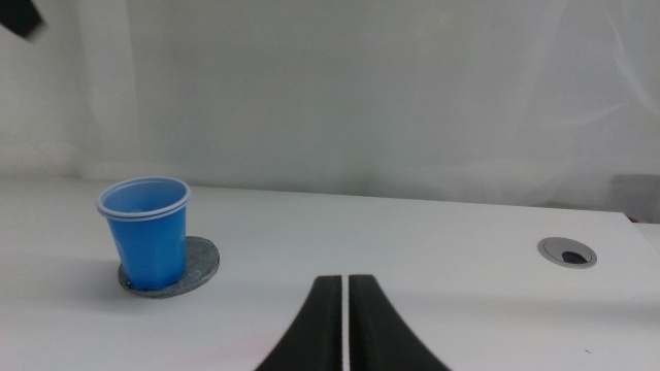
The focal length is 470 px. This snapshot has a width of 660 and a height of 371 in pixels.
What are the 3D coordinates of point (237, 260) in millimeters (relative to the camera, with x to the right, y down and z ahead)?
(-92, 75, 464)

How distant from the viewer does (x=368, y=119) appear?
0.584 metres

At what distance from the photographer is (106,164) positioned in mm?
609

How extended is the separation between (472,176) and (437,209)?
0.086m

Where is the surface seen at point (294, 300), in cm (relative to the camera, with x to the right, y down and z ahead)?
(-3.2, 10.3, 41.3)

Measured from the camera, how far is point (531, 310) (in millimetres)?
413

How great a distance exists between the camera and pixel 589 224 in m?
0.564

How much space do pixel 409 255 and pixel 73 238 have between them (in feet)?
1.149

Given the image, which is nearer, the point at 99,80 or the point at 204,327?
the point at 204,327

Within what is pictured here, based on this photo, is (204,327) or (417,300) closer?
(204,327)

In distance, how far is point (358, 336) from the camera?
0.291 ft

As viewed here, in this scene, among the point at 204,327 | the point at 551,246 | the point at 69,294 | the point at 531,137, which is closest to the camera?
the point at 204,327

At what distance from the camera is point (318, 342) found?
8.3 centimetres

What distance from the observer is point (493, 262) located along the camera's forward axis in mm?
477

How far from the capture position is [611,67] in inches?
22.04

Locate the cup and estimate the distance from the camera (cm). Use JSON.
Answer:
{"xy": [147, 232], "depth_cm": 37.0}

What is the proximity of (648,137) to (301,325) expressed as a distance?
0.666m

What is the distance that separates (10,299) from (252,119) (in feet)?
1.020
